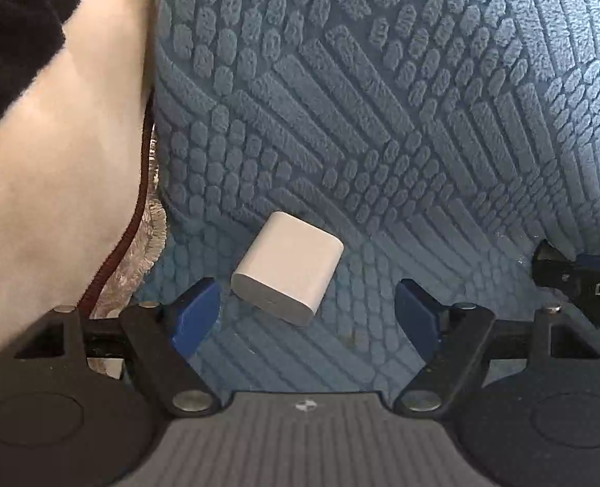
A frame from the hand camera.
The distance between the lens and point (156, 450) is 5.2 centimetres.
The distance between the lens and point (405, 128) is 16.8 centimetres.
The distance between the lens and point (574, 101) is 14.8 centimetres.
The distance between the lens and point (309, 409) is 6.3 centimetres.
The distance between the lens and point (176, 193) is 17.9 centimetres.
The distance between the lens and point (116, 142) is 11.6 centimetres.
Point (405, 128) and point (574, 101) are 9.1 centimetres apart.
